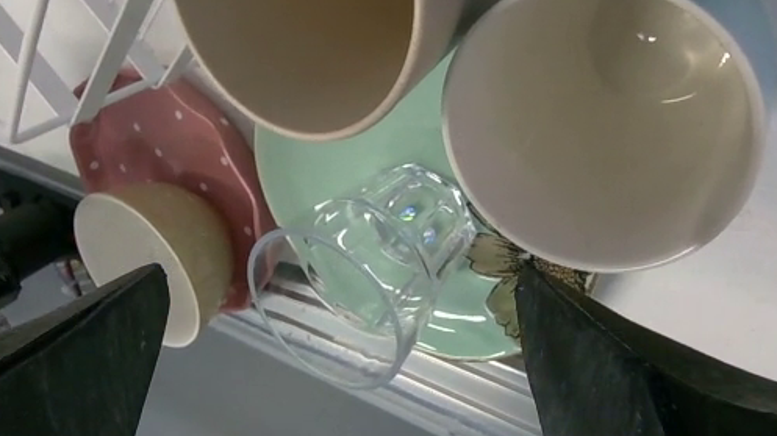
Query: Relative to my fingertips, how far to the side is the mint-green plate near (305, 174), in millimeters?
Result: Should be 28 mm to the left.
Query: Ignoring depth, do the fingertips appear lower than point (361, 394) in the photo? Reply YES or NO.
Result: NO.
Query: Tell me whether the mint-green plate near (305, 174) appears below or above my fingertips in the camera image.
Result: In the camera image, the mint-green plate near (305, 174) is above the fingertips.
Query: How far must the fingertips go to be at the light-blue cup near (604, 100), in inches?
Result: 5.7 in, roughly.
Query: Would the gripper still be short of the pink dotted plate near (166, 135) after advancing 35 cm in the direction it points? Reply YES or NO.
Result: NO
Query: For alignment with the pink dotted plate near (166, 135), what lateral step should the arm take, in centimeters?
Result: Just about 13.1 cm to the left.
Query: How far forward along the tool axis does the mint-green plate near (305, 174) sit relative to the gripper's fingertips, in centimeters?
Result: The mint-green plate near (305, 174) is 16.2 cm ahead.
